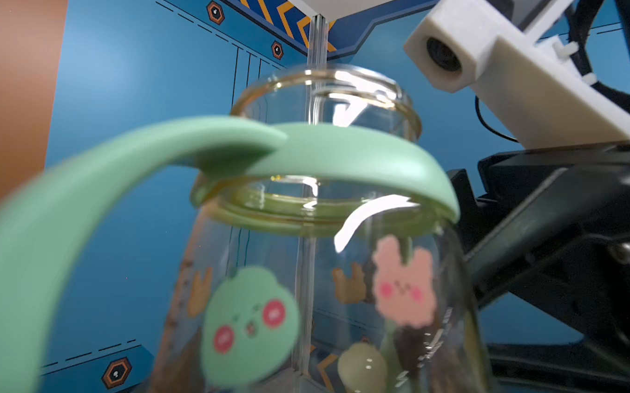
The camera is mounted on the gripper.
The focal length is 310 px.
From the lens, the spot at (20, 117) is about 0.438 meters away.
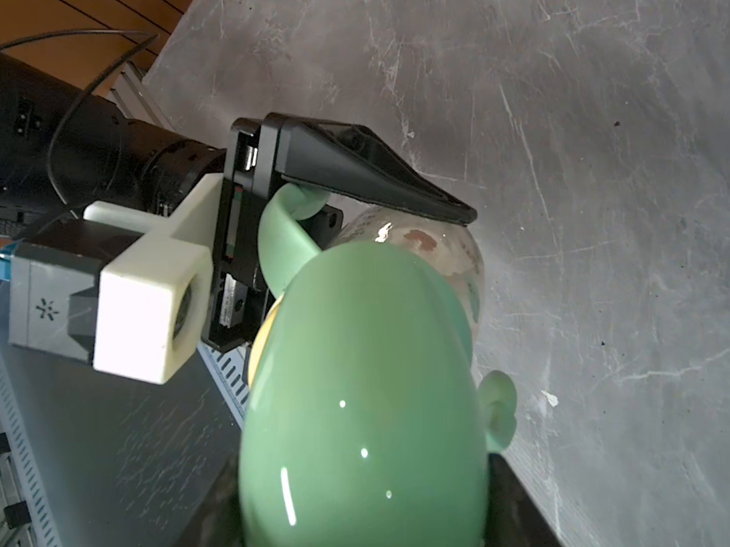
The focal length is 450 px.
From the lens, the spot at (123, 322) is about 0.126 meters away.
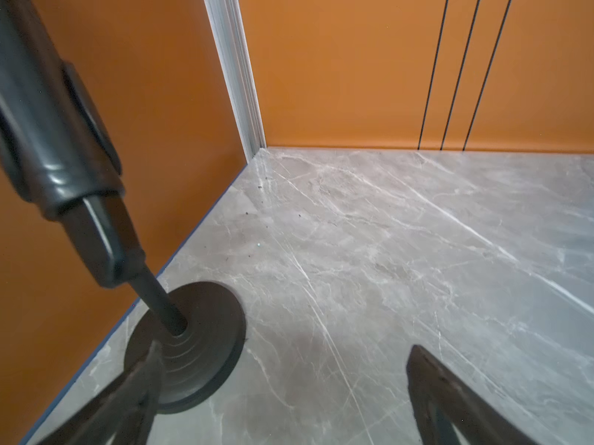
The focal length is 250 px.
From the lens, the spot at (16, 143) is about 0.090 meters away.
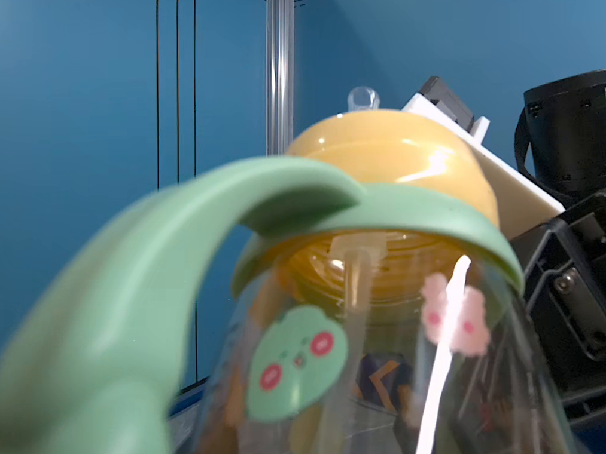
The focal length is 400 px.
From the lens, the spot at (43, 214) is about 0.608 meters away.
